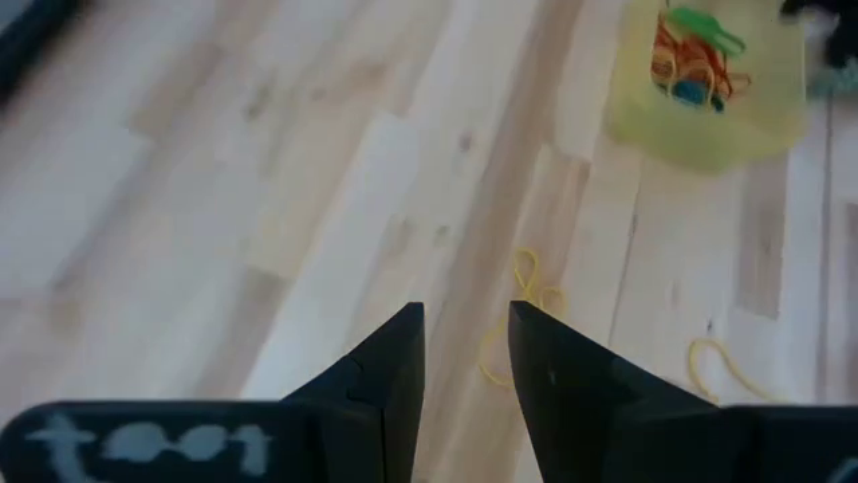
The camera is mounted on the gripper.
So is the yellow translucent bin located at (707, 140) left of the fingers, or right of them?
Right.
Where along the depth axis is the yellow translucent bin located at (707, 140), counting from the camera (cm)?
32.9 centimeters.
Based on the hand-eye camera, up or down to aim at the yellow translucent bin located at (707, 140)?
Up.
